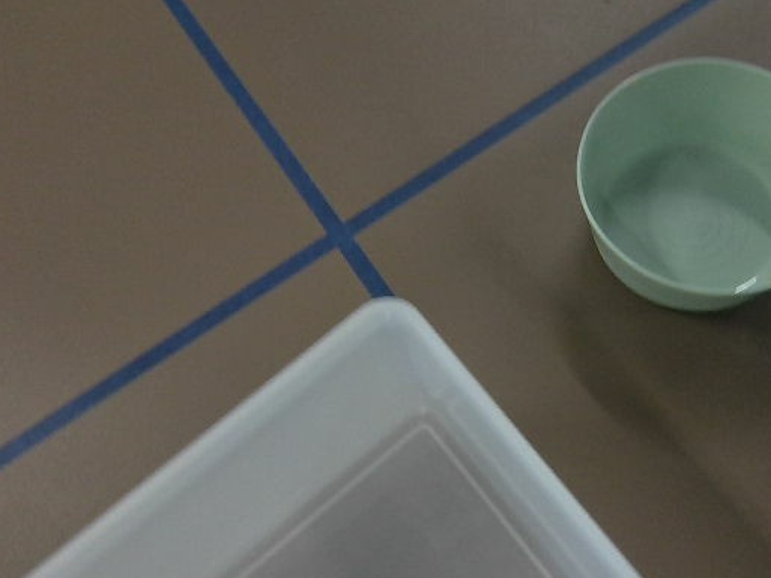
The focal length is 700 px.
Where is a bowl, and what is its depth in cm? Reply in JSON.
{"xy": [716, 174], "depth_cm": 35.5}
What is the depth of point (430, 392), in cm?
32.7
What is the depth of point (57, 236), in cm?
37.2
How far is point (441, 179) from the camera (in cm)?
36.7
